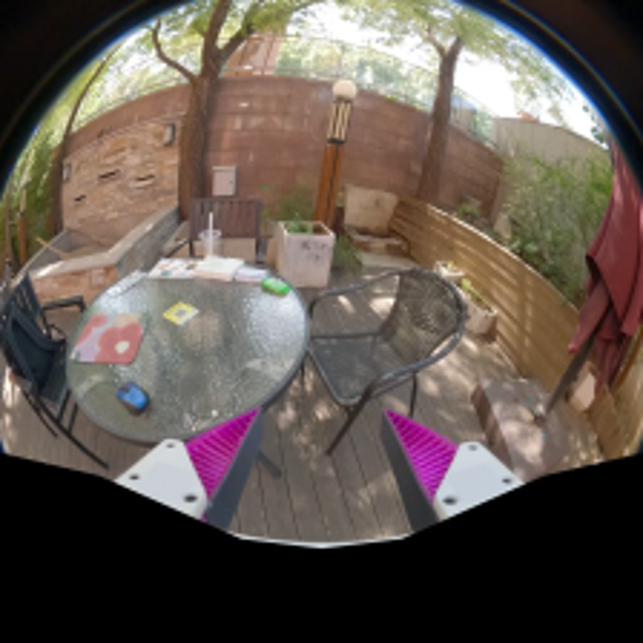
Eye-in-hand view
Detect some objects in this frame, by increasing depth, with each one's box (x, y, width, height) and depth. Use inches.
- blue computer mouse: [118, 382, 31, 31]; 14.5 in
- yellow sticky note: [164, 301, 34, 23]; 25.3 in
- green object: [261, 278, 29, 18]; 31.1 in
- clear plastic cup: [198, 230, 23, 28]; 33.5 in
- black metal chair: [307, 267, 161, 187]; 40.8 in
- black metal chair: [166, 198, 98, 60]; 55.5 in
- white planter: [276, 221, 60, 66]; 82.5 in
- white planter: [462, 293, 35, 43]; 82.8 in
- lamp post: [316, 80, 40, 150]; 86.5 in
- white planter: [433, 261, 32, 23]; 98.0 in
- stone block: [344, 184, 55, 54]; 139.9 in

